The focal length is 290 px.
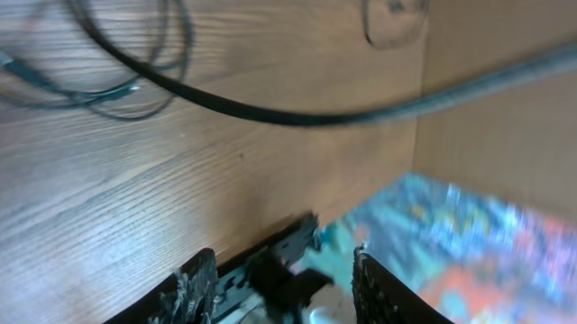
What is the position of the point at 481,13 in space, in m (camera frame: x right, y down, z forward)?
(0.396, -0.308, 0.596)

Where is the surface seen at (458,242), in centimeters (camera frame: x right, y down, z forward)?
(48.0, 22.8, 82.6)

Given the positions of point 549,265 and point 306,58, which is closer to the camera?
point 306,58

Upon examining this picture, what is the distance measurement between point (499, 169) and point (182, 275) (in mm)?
787

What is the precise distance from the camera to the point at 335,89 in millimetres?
537

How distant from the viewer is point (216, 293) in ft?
1.471

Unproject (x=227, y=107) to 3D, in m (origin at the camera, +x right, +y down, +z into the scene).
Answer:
(-0.085, -0.076, 0.403)

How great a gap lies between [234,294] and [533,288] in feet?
2.432

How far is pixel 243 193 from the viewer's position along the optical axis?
0.465 m

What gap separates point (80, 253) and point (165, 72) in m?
0.230

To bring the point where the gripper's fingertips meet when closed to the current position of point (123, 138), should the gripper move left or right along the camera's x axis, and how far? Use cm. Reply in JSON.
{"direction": "left", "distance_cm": 18.7}

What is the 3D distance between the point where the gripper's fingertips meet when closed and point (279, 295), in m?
0.311

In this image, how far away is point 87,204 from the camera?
0.324 meters

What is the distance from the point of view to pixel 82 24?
10.95 inches

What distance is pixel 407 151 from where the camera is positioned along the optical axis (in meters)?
0.787

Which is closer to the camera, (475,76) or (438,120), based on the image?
(475,76)

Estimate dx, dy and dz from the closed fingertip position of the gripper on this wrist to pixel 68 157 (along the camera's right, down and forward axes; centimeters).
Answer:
(-22.8, -3.8, 20.5)

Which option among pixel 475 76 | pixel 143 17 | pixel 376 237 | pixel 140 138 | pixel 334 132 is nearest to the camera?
pixel 143 17

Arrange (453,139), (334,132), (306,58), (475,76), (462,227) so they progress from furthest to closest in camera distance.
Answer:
(462,227) > (453,139) > (475,76) > (334,132) > (306,58)

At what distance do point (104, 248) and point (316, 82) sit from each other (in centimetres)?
39.3

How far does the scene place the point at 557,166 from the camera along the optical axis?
58.7 centimetres

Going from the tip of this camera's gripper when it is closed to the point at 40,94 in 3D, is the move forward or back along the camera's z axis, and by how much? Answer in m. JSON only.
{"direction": "forward", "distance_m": 0.177}

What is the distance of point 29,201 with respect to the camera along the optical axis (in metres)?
0.289

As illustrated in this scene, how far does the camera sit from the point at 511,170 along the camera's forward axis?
65.2 cm

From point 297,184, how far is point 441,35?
1.598 ft

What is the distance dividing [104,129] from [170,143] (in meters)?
0.074

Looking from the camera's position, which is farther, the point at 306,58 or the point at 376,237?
the point at 376,237
